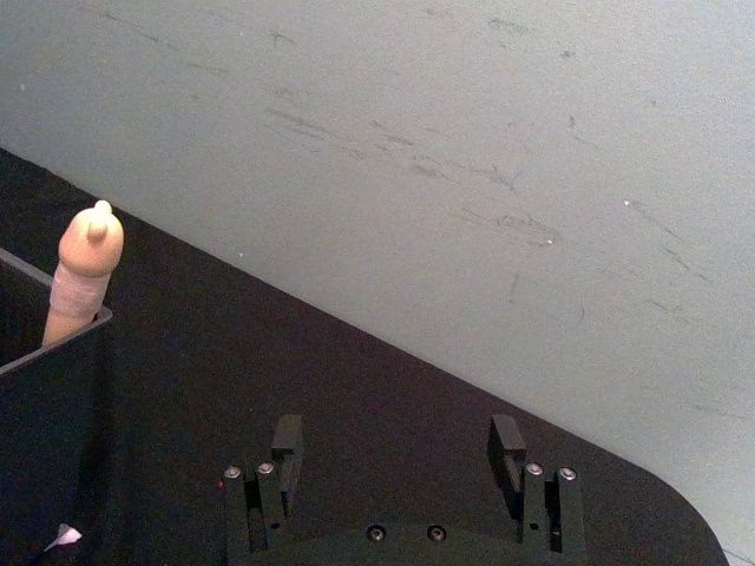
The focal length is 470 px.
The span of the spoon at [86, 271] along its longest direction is 1.7 in.
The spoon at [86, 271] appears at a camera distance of 5.6 in.
